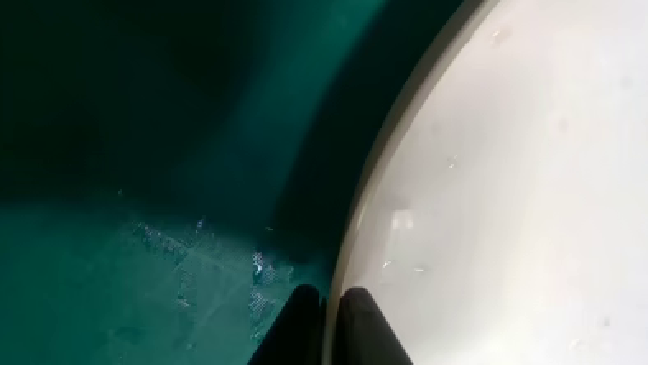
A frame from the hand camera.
(1) The tray seen at <132, 73> closer than 0.08 m to the fingertips? (Y/N)
Solution: Y
